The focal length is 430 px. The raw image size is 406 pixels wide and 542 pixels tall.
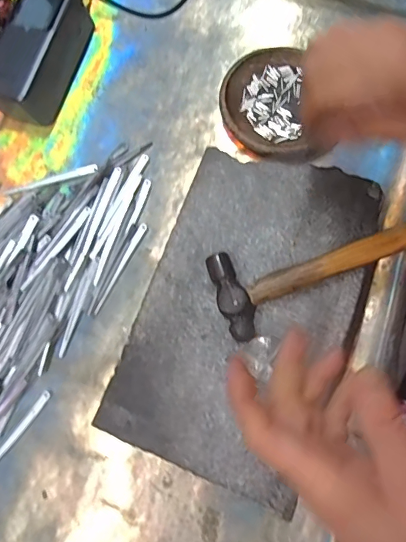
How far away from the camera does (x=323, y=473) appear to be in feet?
0.70

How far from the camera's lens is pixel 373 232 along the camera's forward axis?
0.32 m

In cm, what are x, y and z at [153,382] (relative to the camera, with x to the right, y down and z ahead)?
(-3.3, 7.9, 32.6)

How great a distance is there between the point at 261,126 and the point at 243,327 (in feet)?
0.66

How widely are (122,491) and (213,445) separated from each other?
109 mm

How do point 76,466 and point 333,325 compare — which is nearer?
point 333,325

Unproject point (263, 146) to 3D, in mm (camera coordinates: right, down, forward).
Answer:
(58, -117, 386)

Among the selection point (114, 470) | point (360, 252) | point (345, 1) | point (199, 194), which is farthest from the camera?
point (345, 1)

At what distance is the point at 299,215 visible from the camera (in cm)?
33.0

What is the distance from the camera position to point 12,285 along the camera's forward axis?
1.282 ft

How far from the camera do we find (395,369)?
35.0 cm

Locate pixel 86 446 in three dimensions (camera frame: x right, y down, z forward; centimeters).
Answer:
(-9.3, 14.2, 38.3)

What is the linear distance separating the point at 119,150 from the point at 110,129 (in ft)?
0.08

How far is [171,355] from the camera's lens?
328 millimetres

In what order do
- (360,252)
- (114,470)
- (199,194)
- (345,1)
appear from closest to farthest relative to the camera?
(360,252)
(199,194)
(114,470)
(345,1)

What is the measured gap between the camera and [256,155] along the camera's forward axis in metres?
0.40

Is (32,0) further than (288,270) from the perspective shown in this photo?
Yes

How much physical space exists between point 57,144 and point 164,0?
19.3 cm

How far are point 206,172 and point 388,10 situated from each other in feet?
0.93

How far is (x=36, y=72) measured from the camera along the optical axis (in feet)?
1.30

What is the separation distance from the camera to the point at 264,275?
12.84 inches

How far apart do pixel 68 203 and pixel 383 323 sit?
0.30 metres

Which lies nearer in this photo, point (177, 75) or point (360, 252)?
point (360, 252)
